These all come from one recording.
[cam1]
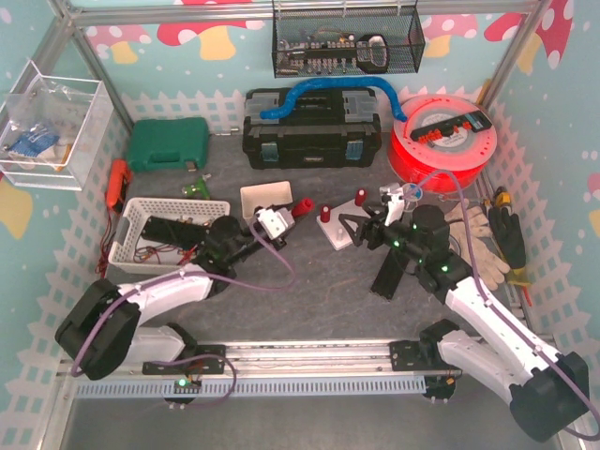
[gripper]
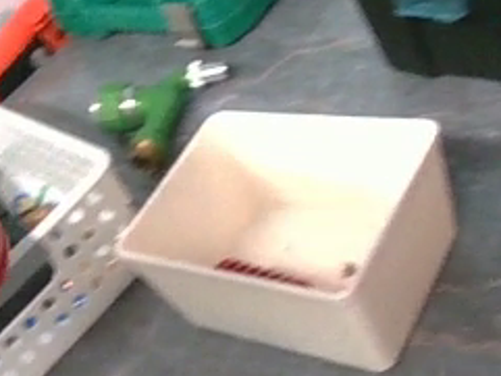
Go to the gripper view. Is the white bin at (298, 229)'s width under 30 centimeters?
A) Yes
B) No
A
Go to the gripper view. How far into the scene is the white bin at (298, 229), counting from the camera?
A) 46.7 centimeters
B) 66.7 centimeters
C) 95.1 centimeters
A
